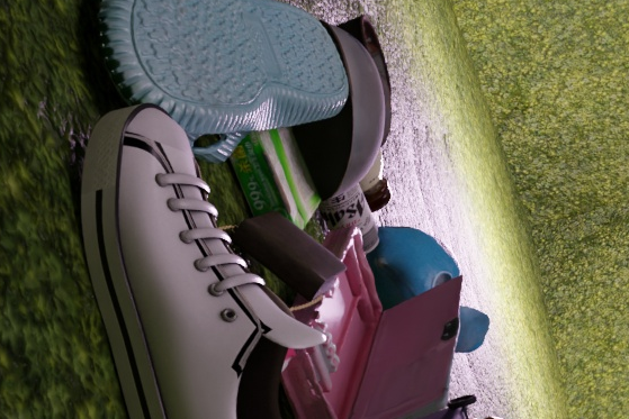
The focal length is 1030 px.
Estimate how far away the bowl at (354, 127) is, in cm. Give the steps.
Endpoints: (370, 24), (320, 197)
Physical span: about 15.3 cm
Apparent span = sqrt((370 - 320)^2 + (197 - 24)^2) = 180 px
Depth = focal length * physical span / apparent span = 1030 * 15.3 / 180 = 87.5 cm
